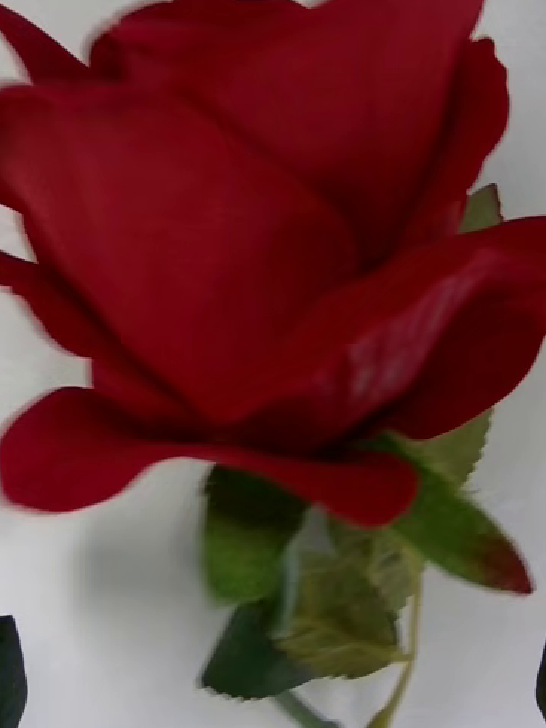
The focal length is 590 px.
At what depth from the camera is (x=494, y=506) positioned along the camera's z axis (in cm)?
14.6

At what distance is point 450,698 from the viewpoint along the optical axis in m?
0.158

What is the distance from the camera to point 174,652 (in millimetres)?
147

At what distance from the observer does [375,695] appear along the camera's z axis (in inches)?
6.12

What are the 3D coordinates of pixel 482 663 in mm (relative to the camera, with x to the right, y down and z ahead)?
(56, 80, 157)

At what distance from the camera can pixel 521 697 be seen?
0.163 meters

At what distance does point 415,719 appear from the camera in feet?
0.521

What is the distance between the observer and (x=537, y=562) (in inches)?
6.00

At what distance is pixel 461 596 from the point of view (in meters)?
0.151

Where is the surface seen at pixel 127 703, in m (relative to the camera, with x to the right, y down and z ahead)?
(-0.037, 0.085, 0.149)

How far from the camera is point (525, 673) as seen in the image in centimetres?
16.1
